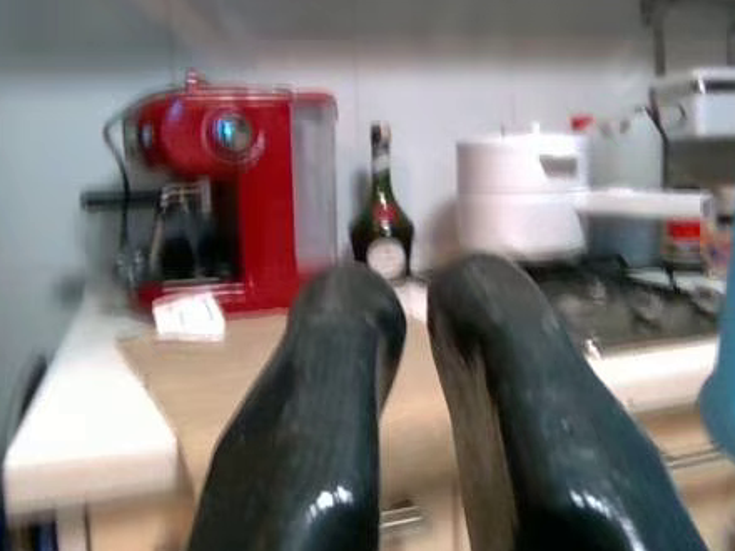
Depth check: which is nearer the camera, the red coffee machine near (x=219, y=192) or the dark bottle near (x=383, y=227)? The red coffee machine is the nearer one.
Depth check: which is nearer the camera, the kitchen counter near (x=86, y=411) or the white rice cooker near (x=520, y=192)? The kitchen counter is the nearer one.
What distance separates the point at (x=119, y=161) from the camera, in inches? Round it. It's about 32 in away.
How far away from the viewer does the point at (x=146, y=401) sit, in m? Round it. 0.54 m from the camera.
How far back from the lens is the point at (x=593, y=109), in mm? Close to 1095 mm.
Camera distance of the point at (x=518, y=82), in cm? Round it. 104 cm from the camera.
